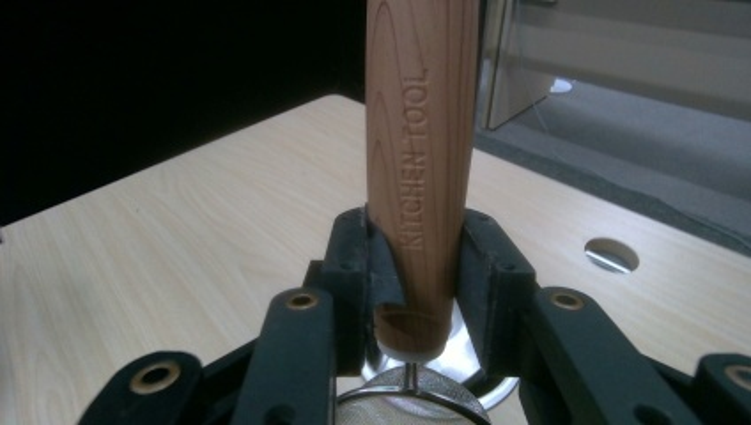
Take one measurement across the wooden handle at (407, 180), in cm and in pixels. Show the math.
Physical size ≈ 2.2 cm
Endpoints: (367, 180), (466, 180)
Apparent size = 466 - 367 = 99 px
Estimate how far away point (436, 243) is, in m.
0.089
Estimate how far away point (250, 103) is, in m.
1.126
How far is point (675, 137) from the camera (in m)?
2.086
